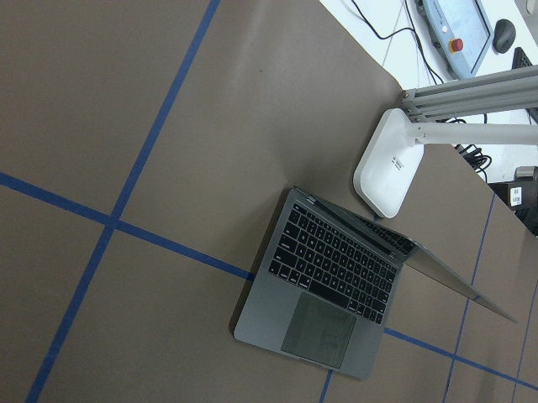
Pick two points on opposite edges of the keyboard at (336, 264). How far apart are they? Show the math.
Physical span ≈ 10.2 cm
Edge pixels: (321, 297), (349, 238)
Apparent span = √((349 - 321)² + (297 - 238)²) = 65 px
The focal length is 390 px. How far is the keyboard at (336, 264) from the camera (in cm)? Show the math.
Distance from the camera = focal length · physical span / apparent span = 390 · 10.2 / 65 = 61.2 cm
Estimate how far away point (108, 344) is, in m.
0.400
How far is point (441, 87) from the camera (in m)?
0.635
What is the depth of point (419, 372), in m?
0.769
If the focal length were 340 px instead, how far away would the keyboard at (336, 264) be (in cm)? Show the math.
Distance from the camera = focal length · physical span / apparent span = 340 · 10.2 / 65 = 53.4 cm
